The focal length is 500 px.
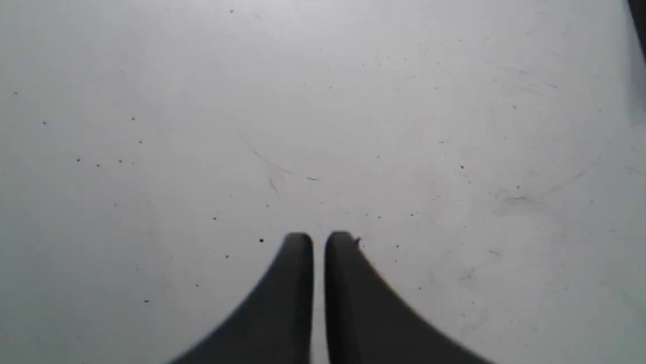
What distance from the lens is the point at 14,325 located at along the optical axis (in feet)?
0.693

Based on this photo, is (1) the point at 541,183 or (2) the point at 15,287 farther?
(1) the point at 541,183

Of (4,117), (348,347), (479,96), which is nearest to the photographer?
(348,347)

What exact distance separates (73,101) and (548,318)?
243mm

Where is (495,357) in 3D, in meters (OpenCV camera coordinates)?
(0.084, 0.085, 0.256)

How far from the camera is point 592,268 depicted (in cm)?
26.3

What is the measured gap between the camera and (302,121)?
228 mm

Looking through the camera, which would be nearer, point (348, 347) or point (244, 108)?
point (348, 347)

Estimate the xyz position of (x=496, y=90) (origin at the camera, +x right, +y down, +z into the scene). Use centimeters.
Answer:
(8.4, -4.4, 24.5)

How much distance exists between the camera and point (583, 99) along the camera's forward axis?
255 millimetres

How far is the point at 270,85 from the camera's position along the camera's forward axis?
224 mm

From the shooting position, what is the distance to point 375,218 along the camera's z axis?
0.238 meters

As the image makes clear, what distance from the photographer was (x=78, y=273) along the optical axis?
0.214 metres

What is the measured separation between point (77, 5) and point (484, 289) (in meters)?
0.224

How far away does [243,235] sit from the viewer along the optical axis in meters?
0.227

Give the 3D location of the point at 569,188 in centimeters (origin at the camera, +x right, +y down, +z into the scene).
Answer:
(12.2, 0.3, 25.7)

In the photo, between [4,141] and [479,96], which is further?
[479,96]

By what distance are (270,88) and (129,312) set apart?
0.114 metres

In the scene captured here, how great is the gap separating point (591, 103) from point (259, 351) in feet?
0.796

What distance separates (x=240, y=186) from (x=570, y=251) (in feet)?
0.547

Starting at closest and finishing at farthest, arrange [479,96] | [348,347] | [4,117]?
[348,347] → [4,117] → [479,96]

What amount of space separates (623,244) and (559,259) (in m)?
0.036

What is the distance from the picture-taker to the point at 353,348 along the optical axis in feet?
0.233
